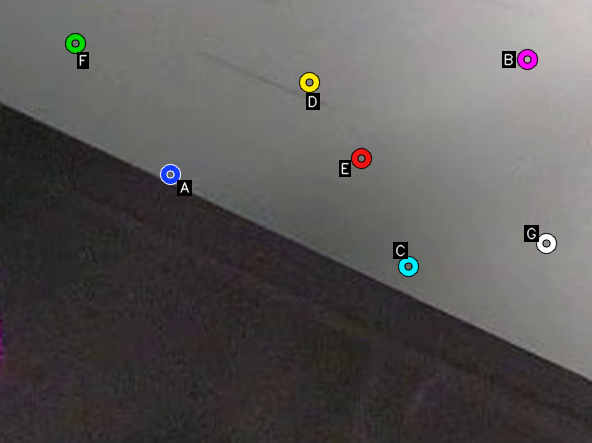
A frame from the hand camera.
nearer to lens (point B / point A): Point B.
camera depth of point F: 31.4 inches.
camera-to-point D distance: 28.6 inches.
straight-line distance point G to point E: 6.5 inches.
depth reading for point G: 27.6 inches.
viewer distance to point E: 28.9 inches.
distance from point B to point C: 8.2 inches.
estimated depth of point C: 29.8 inches.
